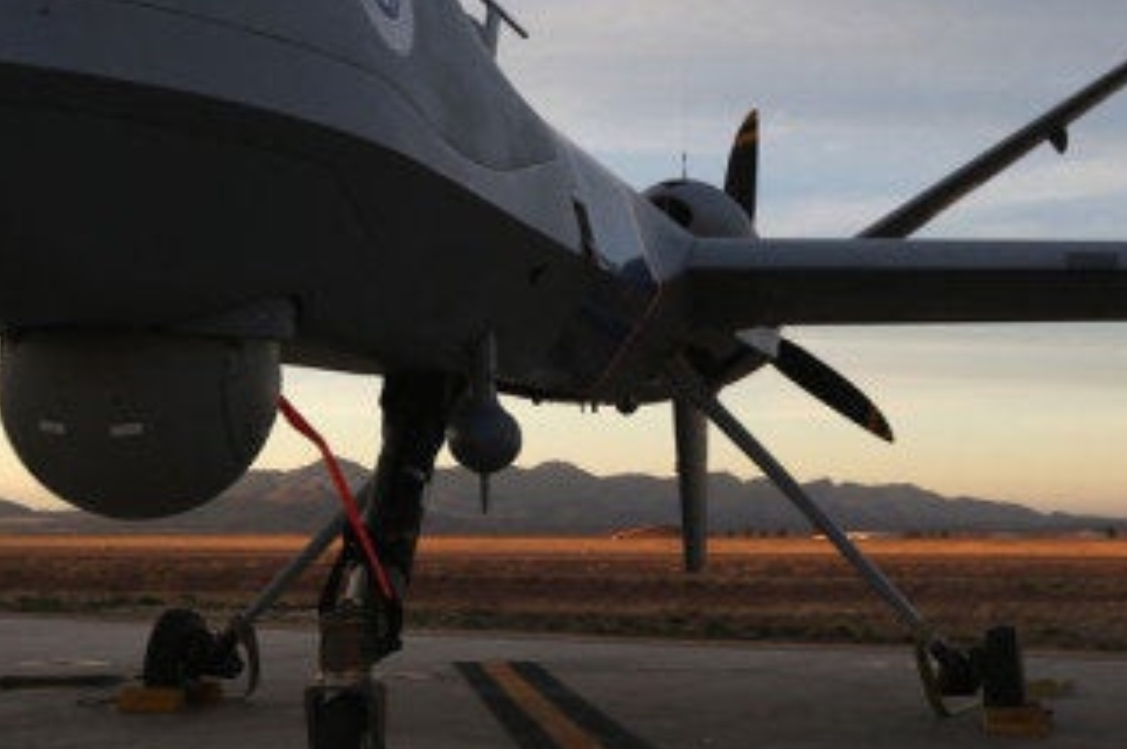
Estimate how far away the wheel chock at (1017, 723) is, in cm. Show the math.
Opposite edges: (982, 720), (1052, 720)
Physical span ≈ 39.5 cm
Apparent span = 1052 - 982 = 70 px
Focal length ≈ 1610 px
Depth = focal length × physical span / apparent span = 1610 × 39.5 / 70 = 908.5 cm
